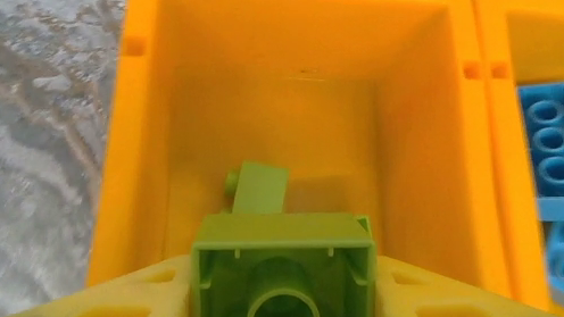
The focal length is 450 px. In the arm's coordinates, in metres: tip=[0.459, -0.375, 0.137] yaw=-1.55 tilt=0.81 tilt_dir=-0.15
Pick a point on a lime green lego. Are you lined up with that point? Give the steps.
Lime green lego: at (256, 186)
Spot straight below the gripper: (282, 282)
Offset right in the image ~ 0.003 m
Offset up in the image ~ 0.034 m
Image right, in the arm's axes = (cos(yaw), sin(yaw)) = (cos(-1.55), sin(-1.55)) = (0.021, -1.000)
Image up, in the arm's axes = (-sin(yaw), cos(yaw)) = (1.000, 0.021)
Move = offset right * image right + offset up * image up = 0.003 * (0.021, -1.000) + 0.034 * (1.000, 0.021) = (0.034, -0.002) m
Goal = tip + move = (0.459, -0.375) + (0.034, -0.002) = (0.493, -0.377) m
Distance to move = sqrt(0.034**2 + (-0.002)**2) = 0.034 m
Lined up (within 0.02 m)? 0.034 >= 0.02, so no
